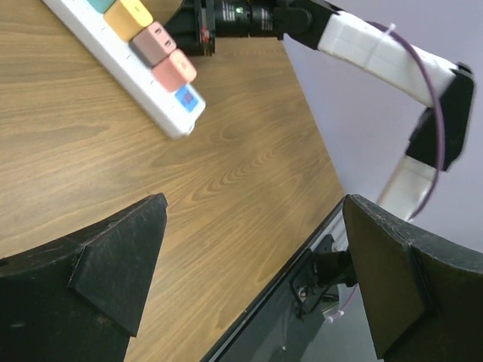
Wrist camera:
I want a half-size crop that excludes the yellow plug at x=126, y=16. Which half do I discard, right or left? left
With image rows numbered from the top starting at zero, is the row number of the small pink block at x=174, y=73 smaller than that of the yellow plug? no
